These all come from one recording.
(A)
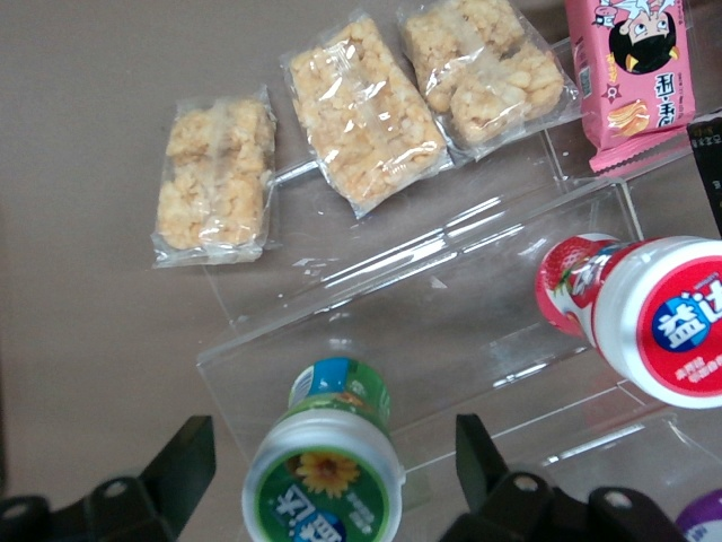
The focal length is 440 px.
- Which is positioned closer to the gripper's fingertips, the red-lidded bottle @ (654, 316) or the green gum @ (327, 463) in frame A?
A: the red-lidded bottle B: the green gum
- B
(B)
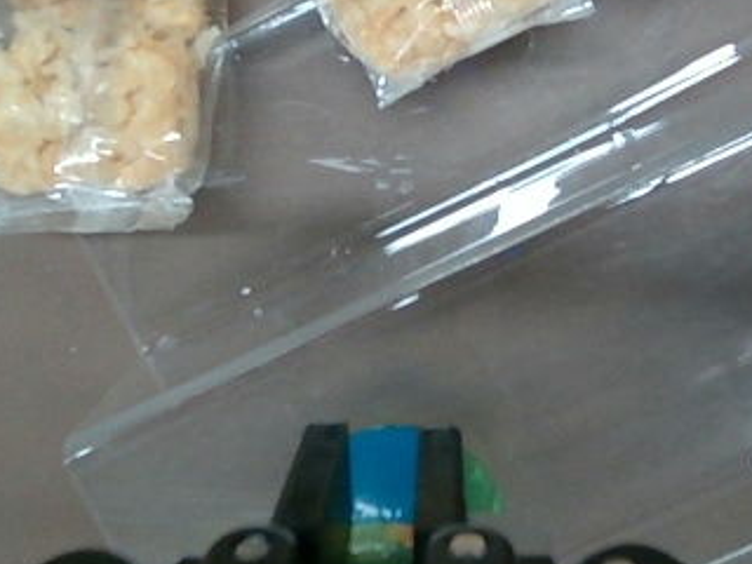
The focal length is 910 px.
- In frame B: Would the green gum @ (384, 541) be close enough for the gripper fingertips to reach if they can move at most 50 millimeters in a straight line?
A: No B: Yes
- B
